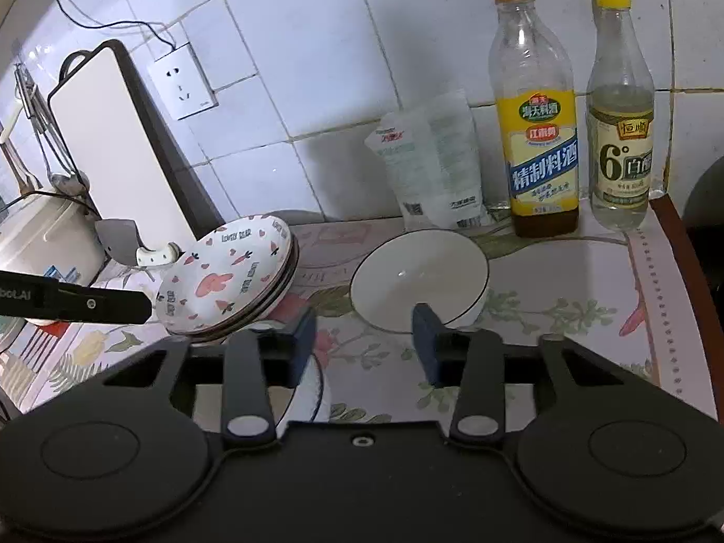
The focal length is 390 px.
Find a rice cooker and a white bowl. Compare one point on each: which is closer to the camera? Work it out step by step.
Rice cooker: pixel (35, 235), depth: about 54.3 cm
White bowl: pixel (416, 277), depth: about 36.7 cm
Compare the depths: 36.7 < 54.3
Answer: white bowl
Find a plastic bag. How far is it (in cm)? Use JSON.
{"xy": [432, 173], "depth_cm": 40.4}
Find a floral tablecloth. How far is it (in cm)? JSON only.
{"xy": [571, 291], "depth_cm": 32.5}
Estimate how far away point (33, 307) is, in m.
0.126
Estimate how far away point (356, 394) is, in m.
0.320
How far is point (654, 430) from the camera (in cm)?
4.6
